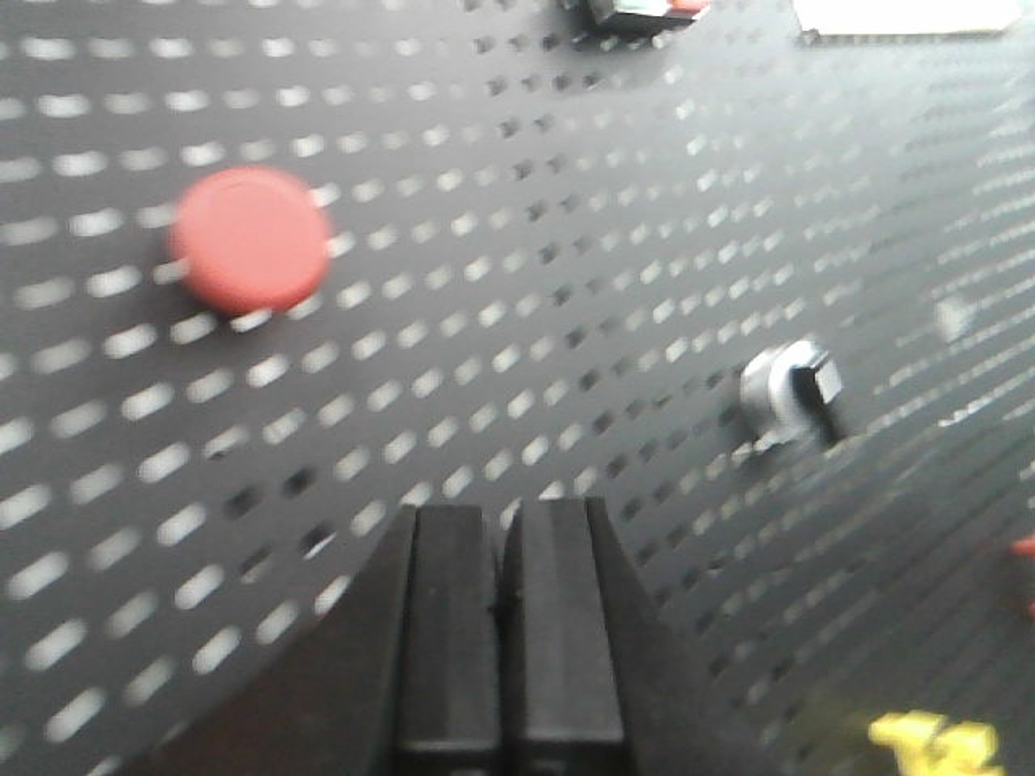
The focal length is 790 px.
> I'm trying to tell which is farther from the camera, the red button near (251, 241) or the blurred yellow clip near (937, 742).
the blurred yellow clip
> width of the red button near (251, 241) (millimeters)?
40 mm
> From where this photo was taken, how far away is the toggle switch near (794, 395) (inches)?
12.2 in
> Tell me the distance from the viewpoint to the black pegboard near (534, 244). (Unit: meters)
0.278 m
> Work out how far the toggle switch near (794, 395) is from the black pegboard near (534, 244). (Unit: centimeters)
12.1 cm
